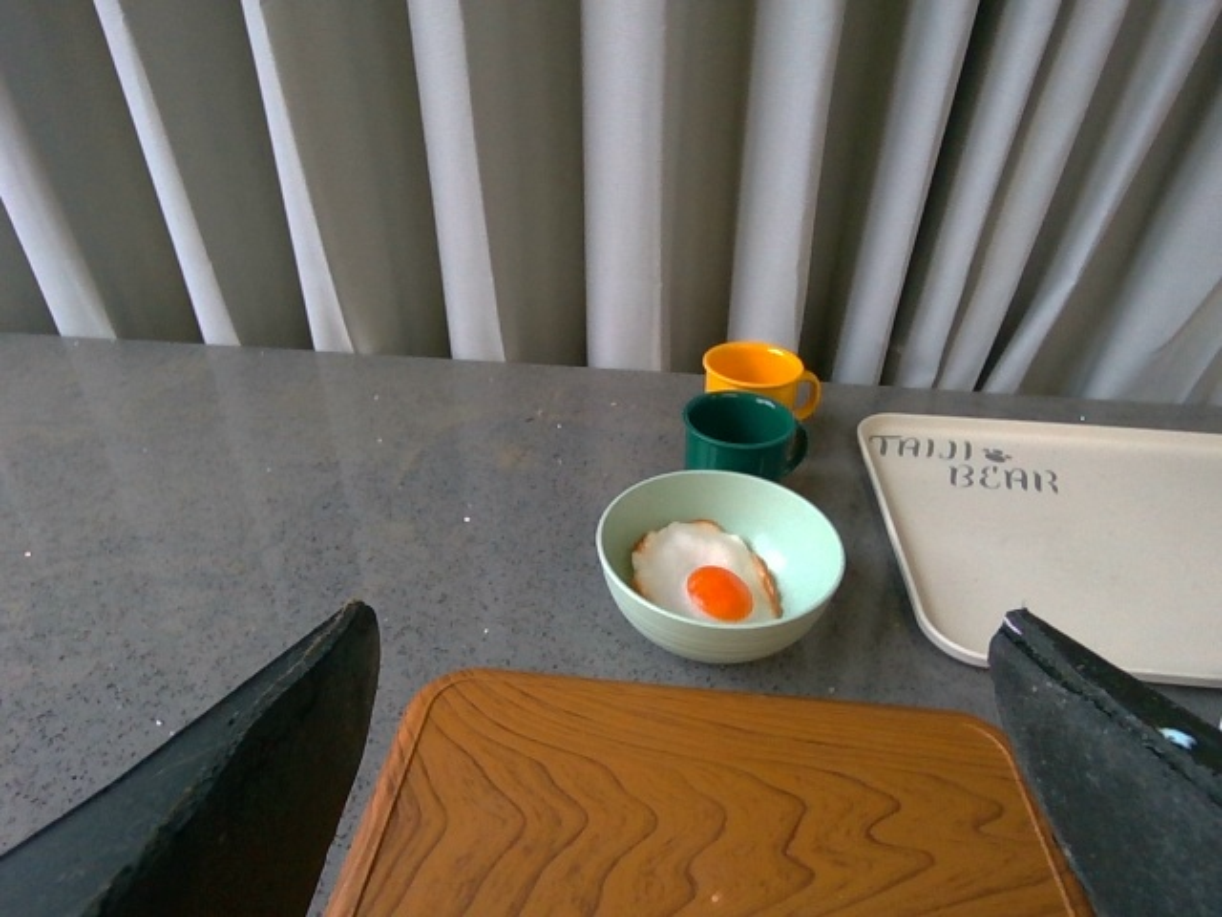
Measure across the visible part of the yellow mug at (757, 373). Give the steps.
Real size ≈ 9.9 cm
Endpoints: (705, 357), (820, 392)
Size in the image = √((820 - 705)² + (392 - 357)²) = 120 px
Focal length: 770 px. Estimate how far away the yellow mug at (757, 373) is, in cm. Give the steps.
Distance from the camera = focal length · real size / size in the image = 770 · 9.9 / 120 = 63.5 cm
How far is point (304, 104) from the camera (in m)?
0.58
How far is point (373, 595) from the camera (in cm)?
44.8
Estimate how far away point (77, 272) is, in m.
0.70
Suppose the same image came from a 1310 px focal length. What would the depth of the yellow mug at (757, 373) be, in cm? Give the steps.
Distance from the camera = focal length · real size / size in the image = 1310 · 9.9 / 120 = 108.1 cm
